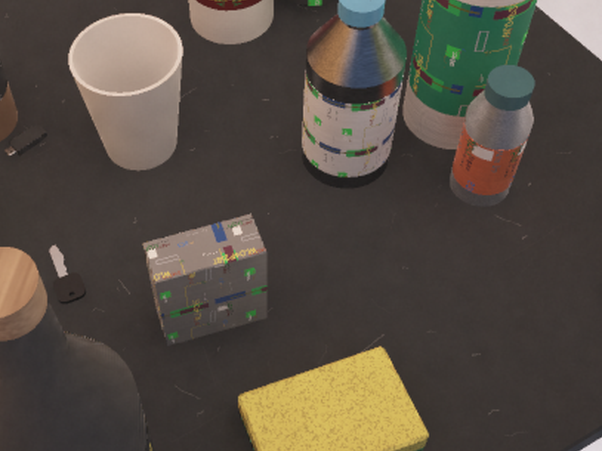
Measured in 3D, the distance from the sponge located at 330,423 to the cup located at 130,67 is 32 cm.
The key located at 65,280 appears at a camera distance of 66 cm.
From the camera's viewpoint, the closer of the cup located at 130,67 and the sponge located at 330,423 is the sponge.
Of pixel 339,148 and pixel 160,278, the camera is closer to pixel 160,278.
